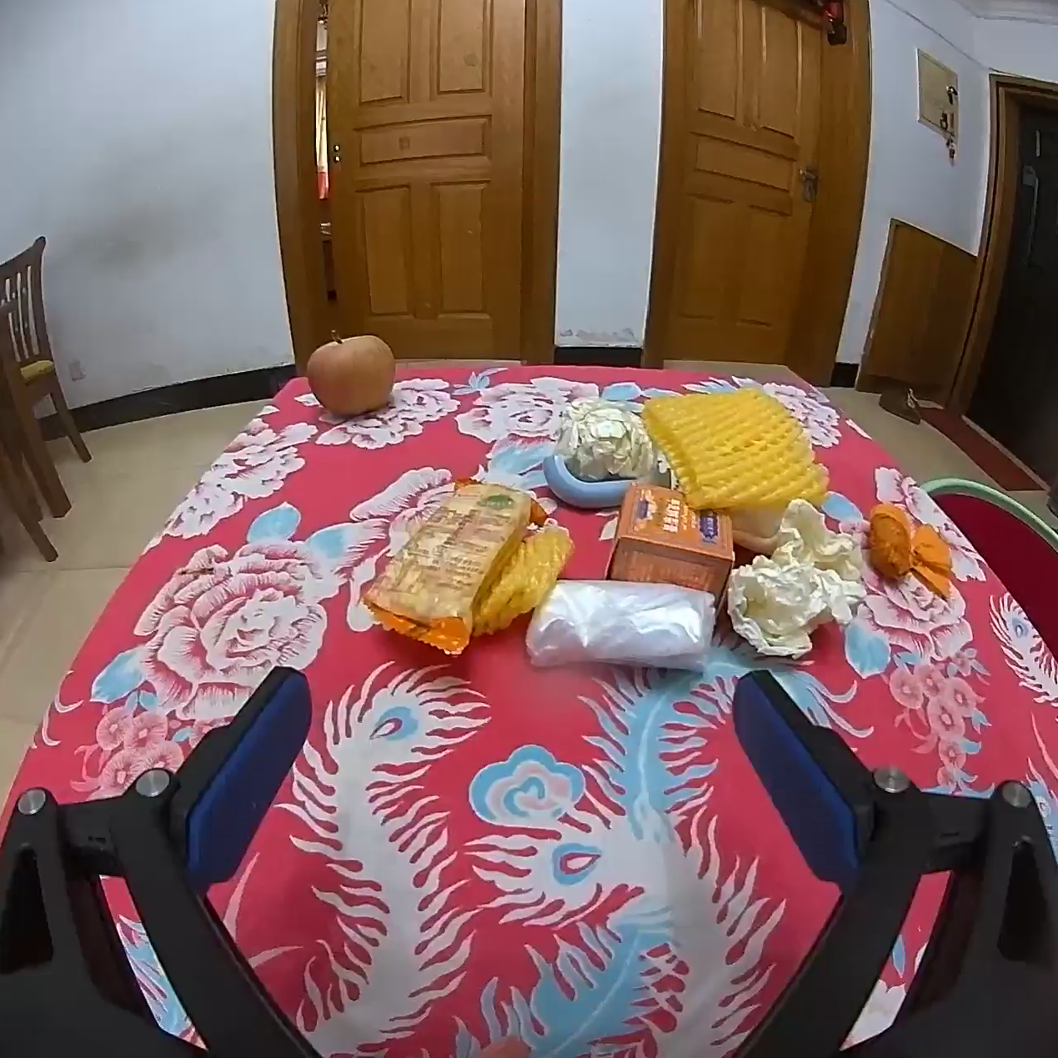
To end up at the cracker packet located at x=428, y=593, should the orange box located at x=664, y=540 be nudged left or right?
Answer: Left.
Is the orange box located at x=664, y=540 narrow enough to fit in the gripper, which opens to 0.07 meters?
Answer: Yes.
